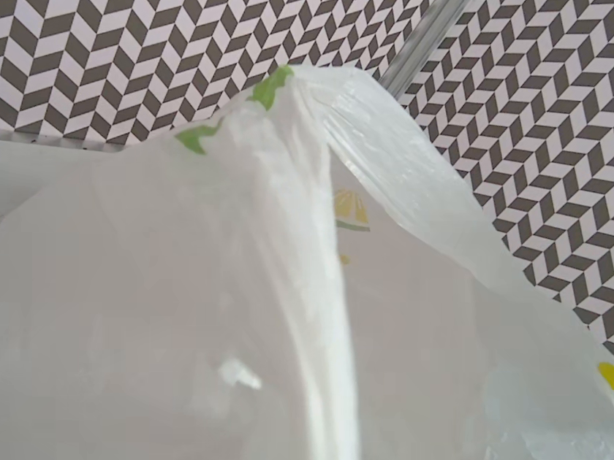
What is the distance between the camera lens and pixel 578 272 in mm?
635

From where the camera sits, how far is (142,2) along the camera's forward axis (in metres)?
0.47

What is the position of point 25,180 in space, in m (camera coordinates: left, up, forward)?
(0.254, 0.040, 0.432)

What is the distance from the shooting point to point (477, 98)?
2.322ft

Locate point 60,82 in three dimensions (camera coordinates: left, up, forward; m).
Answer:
(0.249, 0.138, 0.480)

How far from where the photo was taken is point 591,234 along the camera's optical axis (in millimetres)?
625

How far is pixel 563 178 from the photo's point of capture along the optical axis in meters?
0.64

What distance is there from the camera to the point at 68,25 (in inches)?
17.54

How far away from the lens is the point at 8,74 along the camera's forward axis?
446 mm

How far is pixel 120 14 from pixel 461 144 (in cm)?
49.2

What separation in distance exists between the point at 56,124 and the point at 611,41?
648 millimetres

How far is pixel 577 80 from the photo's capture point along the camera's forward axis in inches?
24.63

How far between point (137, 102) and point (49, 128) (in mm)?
98

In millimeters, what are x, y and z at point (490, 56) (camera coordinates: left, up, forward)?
(-257, 228, 693)

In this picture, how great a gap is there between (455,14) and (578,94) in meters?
0.20

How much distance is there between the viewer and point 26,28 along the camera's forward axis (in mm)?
426

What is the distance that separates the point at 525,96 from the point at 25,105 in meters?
0.61
